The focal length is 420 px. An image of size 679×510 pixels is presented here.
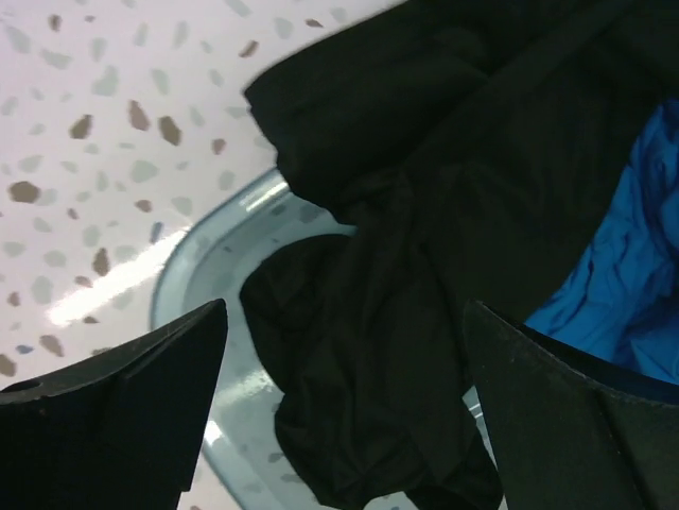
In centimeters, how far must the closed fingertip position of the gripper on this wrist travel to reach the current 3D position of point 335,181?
9.8

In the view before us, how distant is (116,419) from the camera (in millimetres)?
79

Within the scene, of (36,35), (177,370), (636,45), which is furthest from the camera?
(36,35)

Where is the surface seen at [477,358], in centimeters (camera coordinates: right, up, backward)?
(4.2, -3.1, -13.4)

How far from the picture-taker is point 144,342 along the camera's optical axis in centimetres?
10.2

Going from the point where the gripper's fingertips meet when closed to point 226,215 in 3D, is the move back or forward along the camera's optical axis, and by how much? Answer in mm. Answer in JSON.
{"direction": "forward", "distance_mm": 58}

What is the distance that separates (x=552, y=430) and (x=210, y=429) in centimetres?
19.0

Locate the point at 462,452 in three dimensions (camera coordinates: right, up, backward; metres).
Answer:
(0.073, -0.121, -0.265)

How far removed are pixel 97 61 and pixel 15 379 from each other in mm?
237

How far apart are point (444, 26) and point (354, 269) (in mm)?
145

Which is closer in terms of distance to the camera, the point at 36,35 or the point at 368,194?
the point at 368,194

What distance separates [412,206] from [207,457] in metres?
0.178

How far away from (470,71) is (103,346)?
0.301 meters

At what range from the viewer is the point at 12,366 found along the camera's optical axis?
0.305 metres

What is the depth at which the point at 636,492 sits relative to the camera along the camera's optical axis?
65 mm

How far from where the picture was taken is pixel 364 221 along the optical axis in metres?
0.250

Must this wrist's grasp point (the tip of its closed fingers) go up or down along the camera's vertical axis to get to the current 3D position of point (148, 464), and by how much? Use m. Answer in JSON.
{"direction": "down", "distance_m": 0.027}

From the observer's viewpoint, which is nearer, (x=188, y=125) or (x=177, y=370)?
(x=177, y=370)

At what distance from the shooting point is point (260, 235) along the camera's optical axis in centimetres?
28.8

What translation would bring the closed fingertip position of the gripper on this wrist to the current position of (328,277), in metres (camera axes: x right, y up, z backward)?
(-0.011, 0.008, -0.113)

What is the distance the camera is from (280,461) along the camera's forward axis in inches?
12.30

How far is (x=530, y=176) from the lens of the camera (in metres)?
0.228

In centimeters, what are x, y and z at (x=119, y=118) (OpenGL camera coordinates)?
(-15.4, 9.6, -27.8)

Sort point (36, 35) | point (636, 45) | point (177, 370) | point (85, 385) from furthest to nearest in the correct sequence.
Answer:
1. point (36, 35)
2. point (636, 45)
3. point (177, 370)
4. point (85, 385)

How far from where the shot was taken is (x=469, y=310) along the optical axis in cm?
14.5

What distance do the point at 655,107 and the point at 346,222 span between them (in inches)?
7.11

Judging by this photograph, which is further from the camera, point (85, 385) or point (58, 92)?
point (58, 92)
